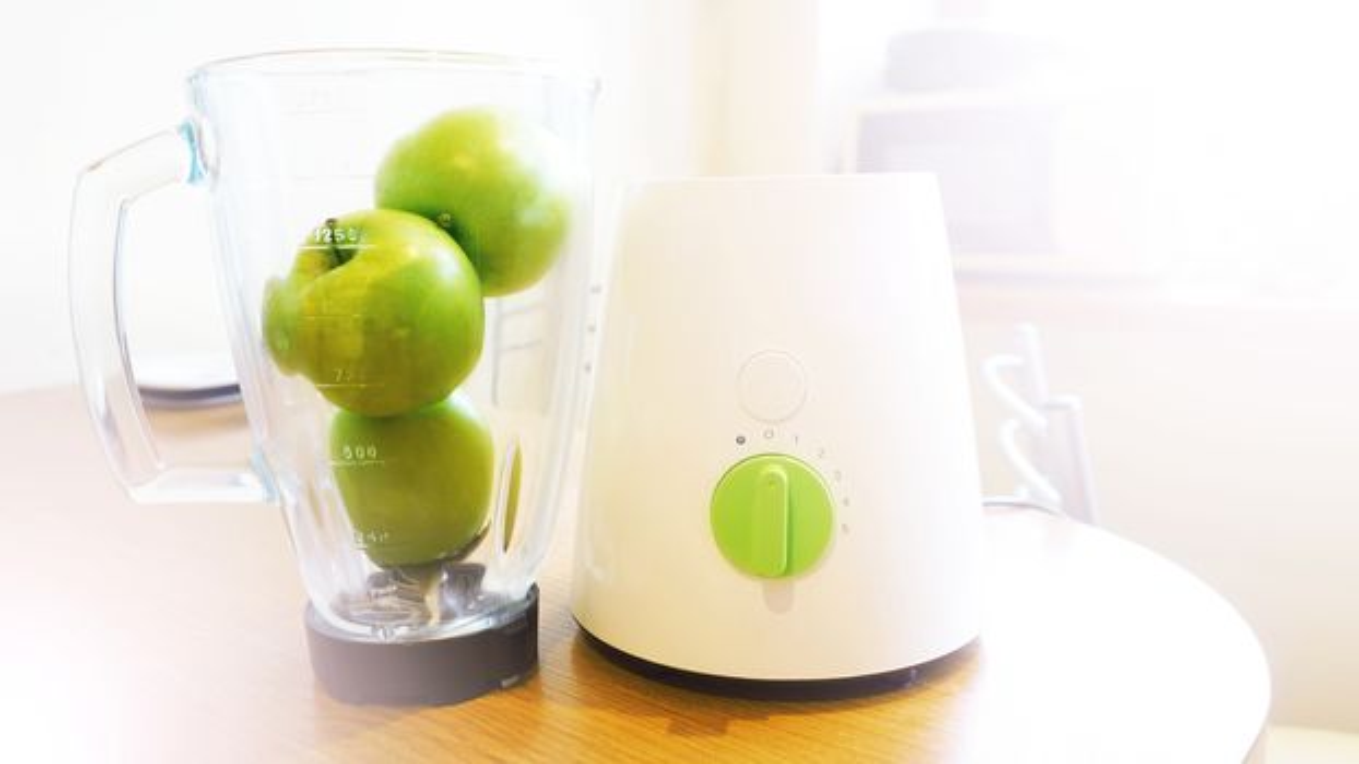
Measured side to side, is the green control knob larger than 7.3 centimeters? no
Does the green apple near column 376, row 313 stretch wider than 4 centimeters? yes
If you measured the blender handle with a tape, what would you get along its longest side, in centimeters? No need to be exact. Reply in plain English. The overall length of the blender handle works out to 13 centimeters.
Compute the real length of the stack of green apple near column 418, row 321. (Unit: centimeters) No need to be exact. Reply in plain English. The estimated length of the stack of green apple near column 418, row 321 is 16 centimeters.
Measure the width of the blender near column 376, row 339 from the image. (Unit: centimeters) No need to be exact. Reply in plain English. The blender near column 376, row 339 is approximately 18 centimeters in width.
